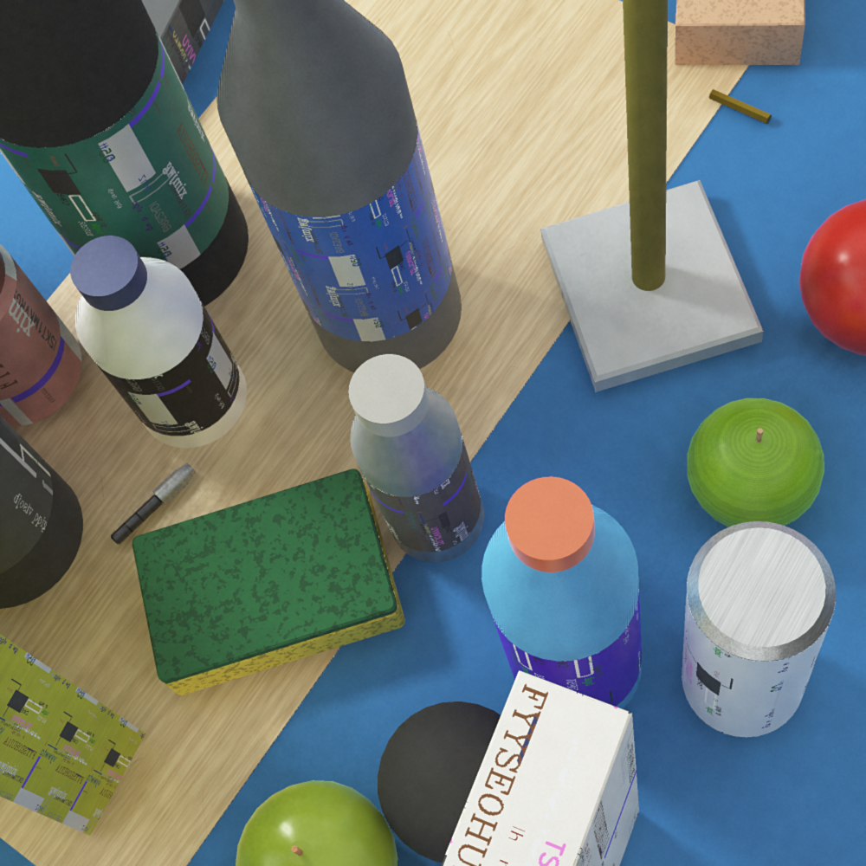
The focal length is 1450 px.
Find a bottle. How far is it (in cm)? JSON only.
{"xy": [414, 460], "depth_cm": 58.7}
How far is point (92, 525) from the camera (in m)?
0.720
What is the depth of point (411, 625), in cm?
67.7
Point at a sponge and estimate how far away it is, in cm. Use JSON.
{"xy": [266, 583], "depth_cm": 66.3}
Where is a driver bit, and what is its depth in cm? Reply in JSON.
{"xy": [739, 106], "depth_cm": 76.0}
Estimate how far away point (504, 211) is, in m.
0.760
